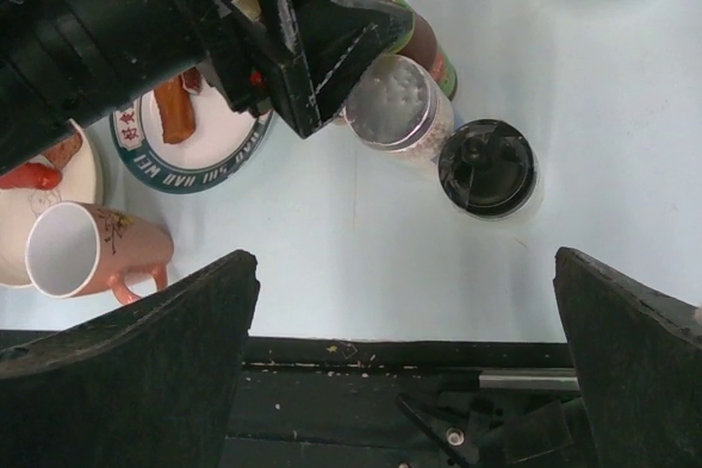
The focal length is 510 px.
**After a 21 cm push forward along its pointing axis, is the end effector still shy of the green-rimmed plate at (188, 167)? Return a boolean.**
true

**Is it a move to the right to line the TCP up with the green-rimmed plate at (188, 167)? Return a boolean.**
false

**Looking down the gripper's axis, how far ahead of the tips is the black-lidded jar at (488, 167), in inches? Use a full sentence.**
To be level with the black-lidded jar at (488, 167), the gripper must still advance 5.4 in.

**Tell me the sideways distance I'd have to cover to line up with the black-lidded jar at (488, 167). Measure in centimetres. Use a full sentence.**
The off-center distance of the black-lidded jar at (488, 167) from the gripper centerline is 5.1 cm to the right.

